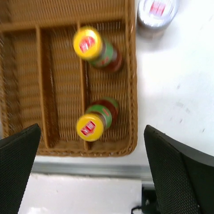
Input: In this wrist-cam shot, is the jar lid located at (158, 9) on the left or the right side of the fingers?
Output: right
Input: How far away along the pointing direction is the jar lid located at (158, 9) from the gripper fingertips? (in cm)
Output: 21.2 cm
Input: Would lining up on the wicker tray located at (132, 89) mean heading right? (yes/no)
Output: yes
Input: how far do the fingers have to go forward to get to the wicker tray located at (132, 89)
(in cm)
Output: 15.6 cm
